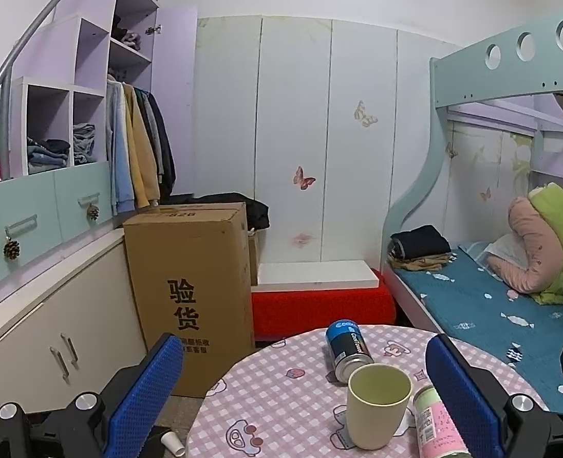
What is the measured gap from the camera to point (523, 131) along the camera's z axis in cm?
162.8

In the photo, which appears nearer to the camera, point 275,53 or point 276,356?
point 276,356

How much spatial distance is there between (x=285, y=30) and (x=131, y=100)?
3.051 ft

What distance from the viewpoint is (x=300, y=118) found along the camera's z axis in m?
1.67

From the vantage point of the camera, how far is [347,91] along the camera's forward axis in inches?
64.14

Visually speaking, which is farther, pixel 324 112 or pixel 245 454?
pixel 324 112

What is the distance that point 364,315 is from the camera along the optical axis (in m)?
1.55

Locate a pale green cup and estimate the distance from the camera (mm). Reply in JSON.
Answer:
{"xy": [377, 406], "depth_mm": 293}

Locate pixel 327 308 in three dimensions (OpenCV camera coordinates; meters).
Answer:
(0.228, 0.395, 1.536)

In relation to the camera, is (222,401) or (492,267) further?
(492,267)

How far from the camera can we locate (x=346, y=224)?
1826 millimetres

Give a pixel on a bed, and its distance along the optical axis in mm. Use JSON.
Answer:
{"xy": [510, 324], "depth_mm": 1008}

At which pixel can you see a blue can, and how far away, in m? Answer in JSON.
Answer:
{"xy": [348, 350], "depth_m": 0.461}

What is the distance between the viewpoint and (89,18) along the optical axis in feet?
2.73

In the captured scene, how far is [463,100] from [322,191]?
36.54 inches

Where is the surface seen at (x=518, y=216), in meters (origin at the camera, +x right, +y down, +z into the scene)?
(1.284, -0.092, 1.371)

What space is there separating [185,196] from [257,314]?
75.3 centimetres

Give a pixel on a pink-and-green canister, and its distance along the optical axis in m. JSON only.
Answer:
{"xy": [440, 434], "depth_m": 0.272}

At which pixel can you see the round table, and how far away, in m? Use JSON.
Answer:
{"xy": [284, 396], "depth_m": 0.445}

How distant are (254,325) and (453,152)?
1.55 meters

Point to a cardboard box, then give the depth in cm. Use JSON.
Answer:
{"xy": [189, 297], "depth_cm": 114.2}

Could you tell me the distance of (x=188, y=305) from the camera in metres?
1.15

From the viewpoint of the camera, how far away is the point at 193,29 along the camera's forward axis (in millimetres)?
1465
